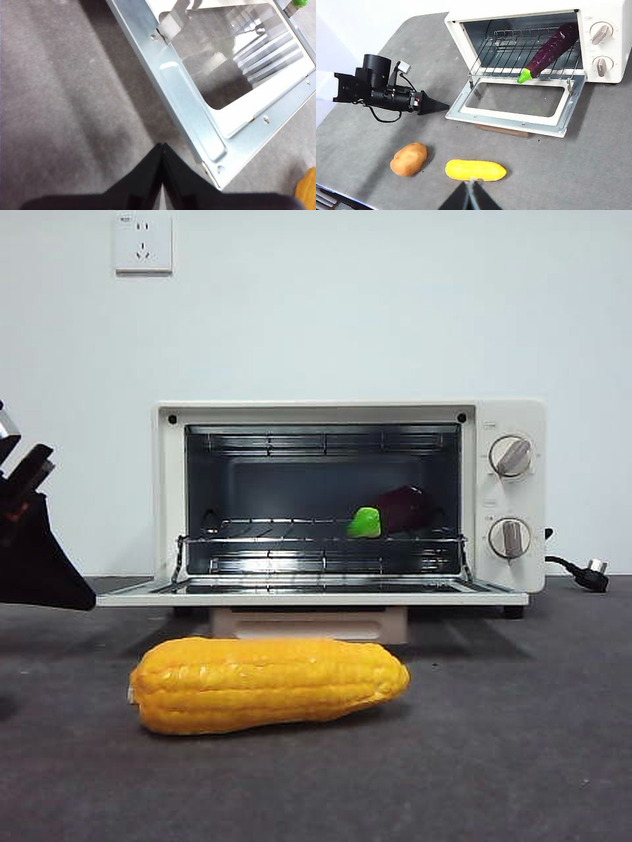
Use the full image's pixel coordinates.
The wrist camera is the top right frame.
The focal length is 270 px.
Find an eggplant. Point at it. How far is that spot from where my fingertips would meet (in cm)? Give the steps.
Where the fingertips would meet: pixel (470, 188), depth ≈ 13.4 cm
Eggplant: pixel (549, 49), depth ≈ 54.6 cm
Ahead = object depth − fingertip depth = 54.6 − 13.4 = 41.2 cm
Right of the fingertips ≈ 16.0 cm
Down from the fingertips ≈ -19.9 cm
Distance = √(ahead² + right² + down²) = √(41.2² + 16.0² + (-19.9)²) = 48.5 cm
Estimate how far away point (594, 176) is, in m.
0.483
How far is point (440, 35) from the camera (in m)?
0.986
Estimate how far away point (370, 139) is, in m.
0.794
